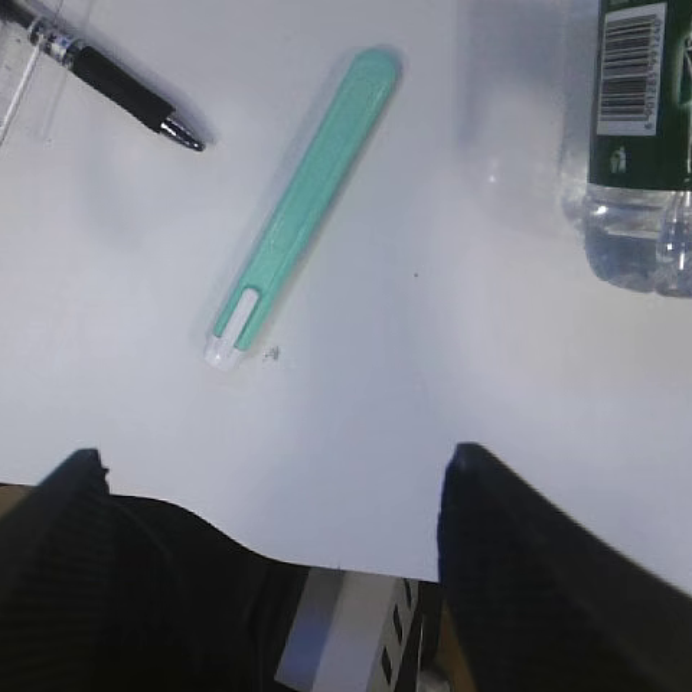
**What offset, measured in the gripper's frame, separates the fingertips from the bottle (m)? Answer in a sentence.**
It's 0.101 metres to the right, 0.025 metres up and 0.076 metres forward.

